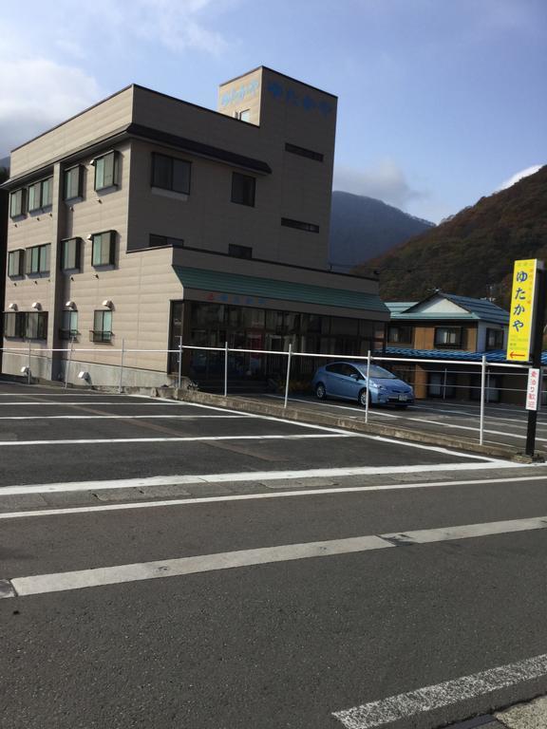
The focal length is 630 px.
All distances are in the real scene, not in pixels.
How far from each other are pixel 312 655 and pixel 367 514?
334cm

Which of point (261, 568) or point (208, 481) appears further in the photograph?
point (208, 481)

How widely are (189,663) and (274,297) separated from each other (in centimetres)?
2314

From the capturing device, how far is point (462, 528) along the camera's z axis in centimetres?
630

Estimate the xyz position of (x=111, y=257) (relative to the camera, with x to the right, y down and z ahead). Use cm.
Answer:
(-706, -466, 2750)

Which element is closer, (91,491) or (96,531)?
(96,531)

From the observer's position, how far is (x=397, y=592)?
4477 millimetres

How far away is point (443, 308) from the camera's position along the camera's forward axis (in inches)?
1757

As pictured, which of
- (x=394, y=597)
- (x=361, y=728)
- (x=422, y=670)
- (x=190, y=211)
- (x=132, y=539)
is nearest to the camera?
(x=361, y=728)

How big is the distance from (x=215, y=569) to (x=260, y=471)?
13.8 ft

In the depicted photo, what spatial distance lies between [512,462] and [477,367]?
28.3 meters

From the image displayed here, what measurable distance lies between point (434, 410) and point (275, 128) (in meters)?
17.4

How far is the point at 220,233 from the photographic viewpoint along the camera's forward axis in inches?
1173

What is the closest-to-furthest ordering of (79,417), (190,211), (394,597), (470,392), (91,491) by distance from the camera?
(394,597), (91,491), (79,417), (190,211), (470,392)

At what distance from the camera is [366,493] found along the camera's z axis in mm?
7906

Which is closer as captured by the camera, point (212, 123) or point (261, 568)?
point (261, 568)

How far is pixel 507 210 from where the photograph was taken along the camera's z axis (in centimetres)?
7881

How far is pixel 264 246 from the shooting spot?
1242 inches

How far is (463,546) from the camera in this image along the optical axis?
5664 mm

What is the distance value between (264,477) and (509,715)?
221 inches

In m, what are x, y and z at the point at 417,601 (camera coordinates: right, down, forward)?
(0.99, 1.63, 4.34)

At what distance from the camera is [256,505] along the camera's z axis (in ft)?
22.8

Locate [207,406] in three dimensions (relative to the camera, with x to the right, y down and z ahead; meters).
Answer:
(-1.88, 1.21, 18.00)
